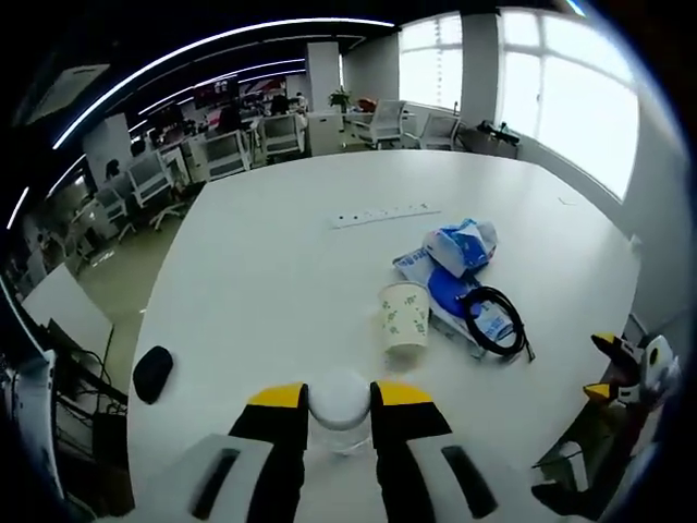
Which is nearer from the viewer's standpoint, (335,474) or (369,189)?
(335,474)

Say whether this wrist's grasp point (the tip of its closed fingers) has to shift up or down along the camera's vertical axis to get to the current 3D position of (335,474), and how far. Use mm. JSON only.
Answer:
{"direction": "down", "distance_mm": 67}

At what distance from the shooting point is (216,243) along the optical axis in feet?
0.866

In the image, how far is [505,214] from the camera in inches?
11.63

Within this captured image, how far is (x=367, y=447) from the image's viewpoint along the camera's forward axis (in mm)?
111

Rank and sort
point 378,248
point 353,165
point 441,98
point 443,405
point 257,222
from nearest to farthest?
point 443,405, point 378,248, point 257,222, point 353,165, point 441,98

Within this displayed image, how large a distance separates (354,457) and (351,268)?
0.162 m

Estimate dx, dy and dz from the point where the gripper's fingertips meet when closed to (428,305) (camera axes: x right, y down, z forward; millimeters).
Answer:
(68, -28, 46)

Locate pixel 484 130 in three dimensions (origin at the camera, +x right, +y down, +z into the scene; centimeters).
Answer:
(129.8, -136.3, 152.6)

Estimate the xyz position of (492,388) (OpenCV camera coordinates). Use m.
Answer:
(0.108, 0.081, 0.128)

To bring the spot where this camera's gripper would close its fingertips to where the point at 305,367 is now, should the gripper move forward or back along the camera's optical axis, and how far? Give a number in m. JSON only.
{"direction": "forward", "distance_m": 0.028}

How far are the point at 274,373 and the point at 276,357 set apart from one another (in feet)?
0.040

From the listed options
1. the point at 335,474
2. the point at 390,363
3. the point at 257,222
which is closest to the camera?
the point at 335,474

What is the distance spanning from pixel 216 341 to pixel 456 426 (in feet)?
0.635

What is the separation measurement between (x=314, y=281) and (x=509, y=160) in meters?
0.802

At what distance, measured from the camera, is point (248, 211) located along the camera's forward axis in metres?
0.314

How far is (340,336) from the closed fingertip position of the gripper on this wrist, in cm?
4.6

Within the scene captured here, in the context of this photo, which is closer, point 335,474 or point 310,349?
point 335,474

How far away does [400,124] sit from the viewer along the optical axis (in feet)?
6.293

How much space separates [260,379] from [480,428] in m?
0.158

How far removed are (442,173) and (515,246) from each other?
0.237 m

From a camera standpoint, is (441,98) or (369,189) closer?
(369,189)

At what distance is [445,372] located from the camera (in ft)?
0.469

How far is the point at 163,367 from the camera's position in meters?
0.139

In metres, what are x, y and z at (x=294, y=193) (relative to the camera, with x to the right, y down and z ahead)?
(-0.080, -0.133, 0.345)

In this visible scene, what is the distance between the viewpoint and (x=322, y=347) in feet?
0.537

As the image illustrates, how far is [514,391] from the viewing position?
0.122 metres
